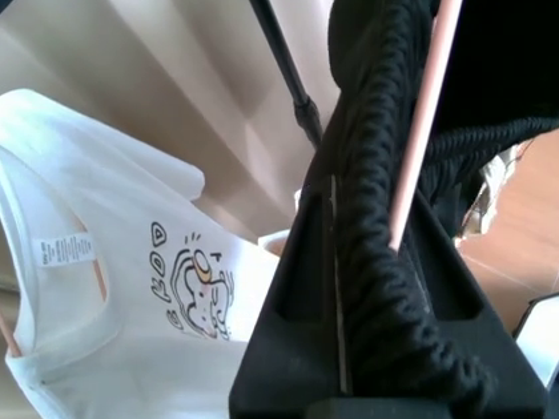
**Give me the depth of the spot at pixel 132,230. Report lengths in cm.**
50.8 cm

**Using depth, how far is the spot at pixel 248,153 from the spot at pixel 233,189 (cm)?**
9.3 cm

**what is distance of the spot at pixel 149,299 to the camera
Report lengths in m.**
0.495 m

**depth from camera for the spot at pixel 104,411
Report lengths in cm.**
40.1 cm

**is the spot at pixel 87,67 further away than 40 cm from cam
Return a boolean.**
true

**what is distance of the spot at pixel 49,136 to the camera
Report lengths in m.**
0.418 m

